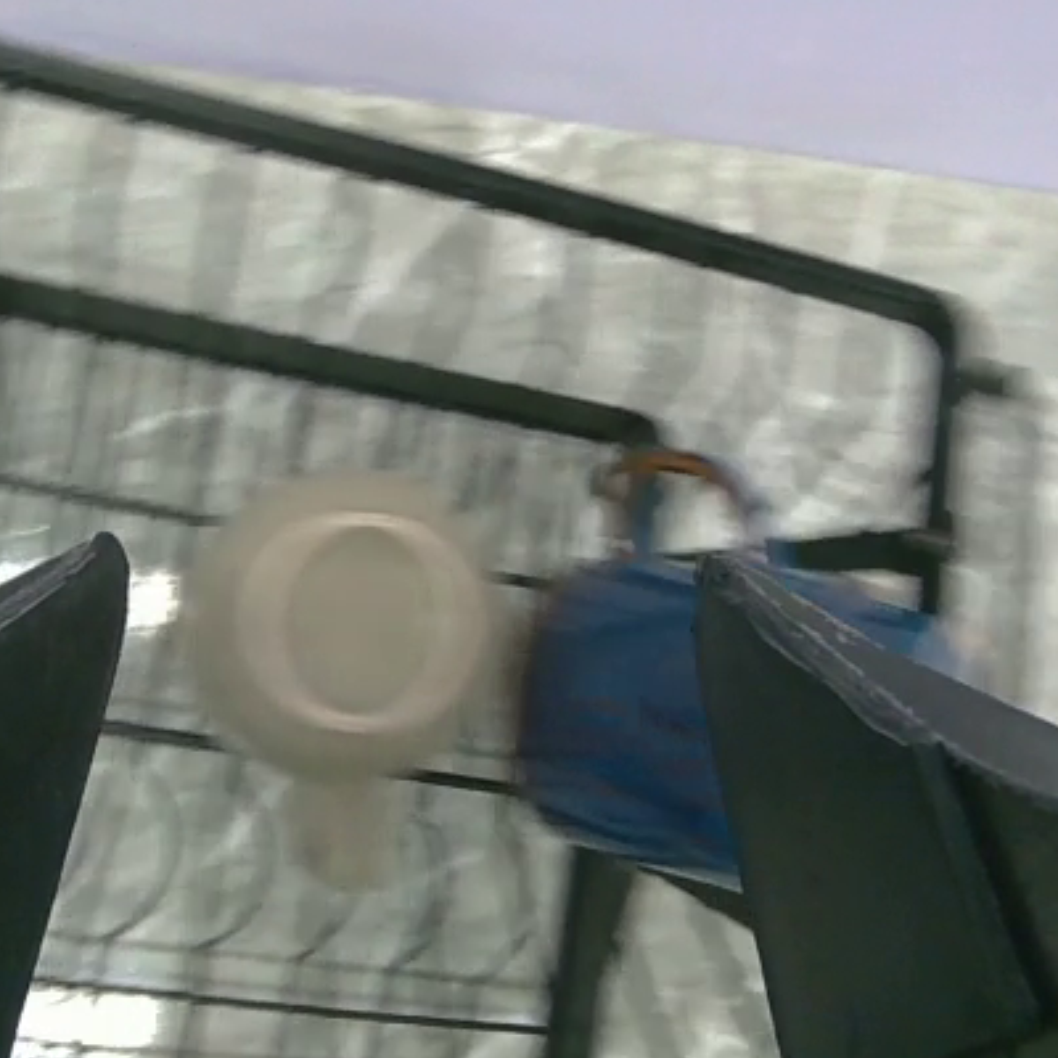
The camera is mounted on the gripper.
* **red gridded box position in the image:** not in the image
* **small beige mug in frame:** true
